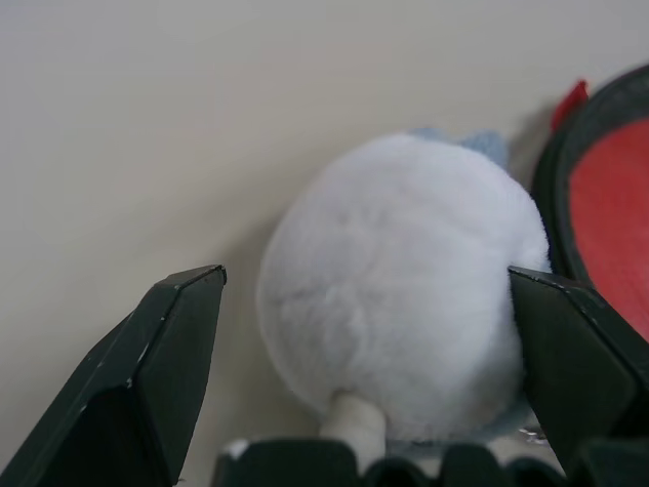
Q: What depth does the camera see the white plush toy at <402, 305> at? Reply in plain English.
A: It's about 79mm away.
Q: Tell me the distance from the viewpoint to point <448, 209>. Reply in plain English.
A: It's roughly 86mm from the lens.
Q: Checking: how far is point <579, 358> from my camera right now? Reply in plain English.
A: Depth: 69mm.
